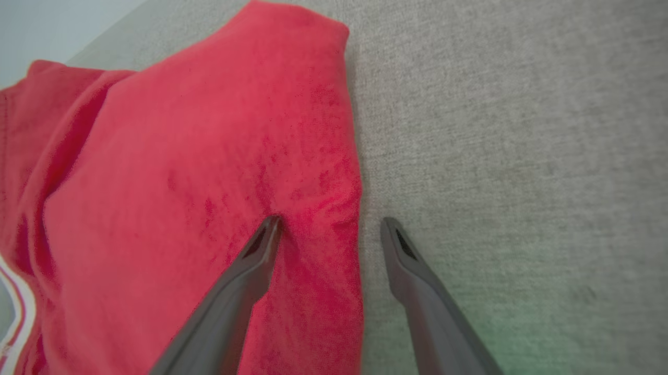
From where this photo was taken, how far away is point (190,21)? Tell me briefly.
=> About 190 mm from the camera.
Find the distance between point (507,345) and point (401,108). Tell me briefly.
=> About 88 mm apart.
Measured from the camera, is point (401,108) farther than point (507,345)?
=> yes
